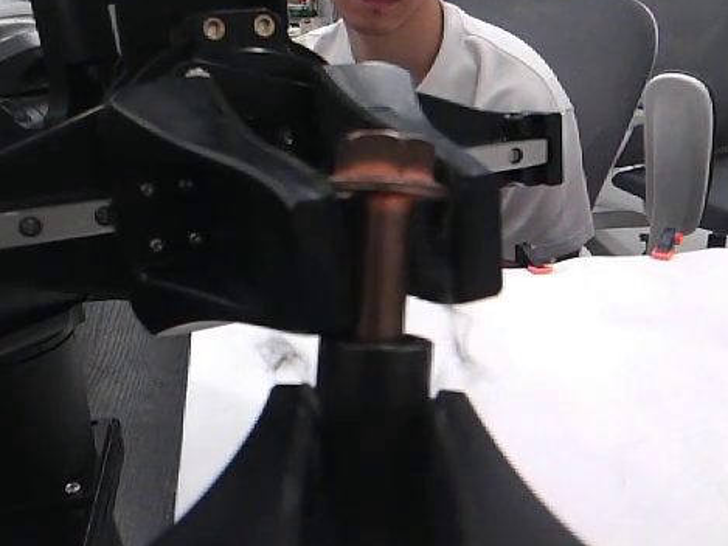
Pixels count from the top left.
depth offset the spot at (x=676, y=332) relative to the copper-coloured metal bolt located at (x=384, y=270): 495 mm
the spot at (x=432, y=160)-to-spot at (x=5, y=503) depth gap: 301 mm
the black cylindrical sleeve located at (x=374, y=371) range from camera: 113 mm
distance camera to the spot at (x=28, y=408): 405 mm
camera range to the spot at (x=390, y=455): 113 mm
real distance the copper-coloured metal bolt located at (x=384, y=270) to the spot at (x=432, y=160): 18 mm
range the spot at (x=5, y=503) to the black cylindrical sleeve located at (x=374, y=371): 375 mm
